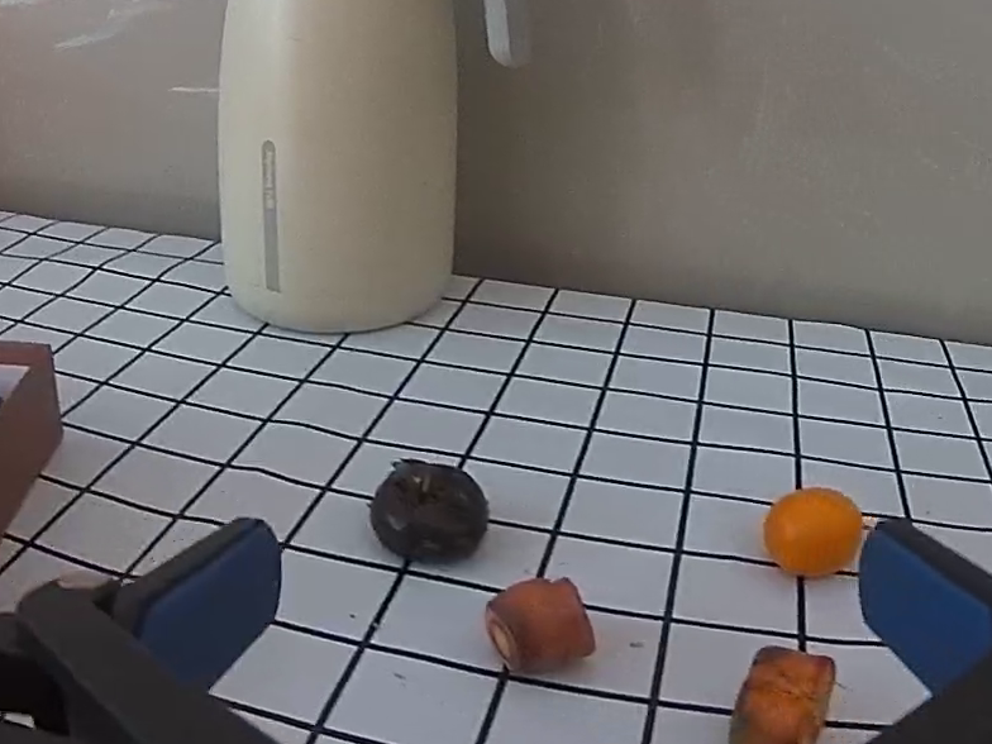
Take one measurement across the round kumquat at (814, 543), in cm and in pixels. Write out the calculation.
Real span: about 3.4 cm
Edge pixels: (814, 487), (814, 580)
Apparent span = 580 - 487 = 93 px
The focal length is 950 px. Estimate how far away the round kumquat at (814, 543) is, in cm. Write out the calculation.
Distance from the camera = focal length * real span / apparent span = 950 * 3.4 / 93 = 34.7 cm
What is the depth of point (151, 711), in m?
0.064
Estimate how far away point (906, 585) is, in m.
0.118
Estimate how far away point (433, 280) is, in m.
0.516
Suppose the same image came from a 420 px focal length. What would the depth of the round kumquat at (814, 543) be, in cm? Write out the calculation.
Distance from the camera = focal length * real span / apparent span = 420 * 3.4 / 93 = 15.4 cm
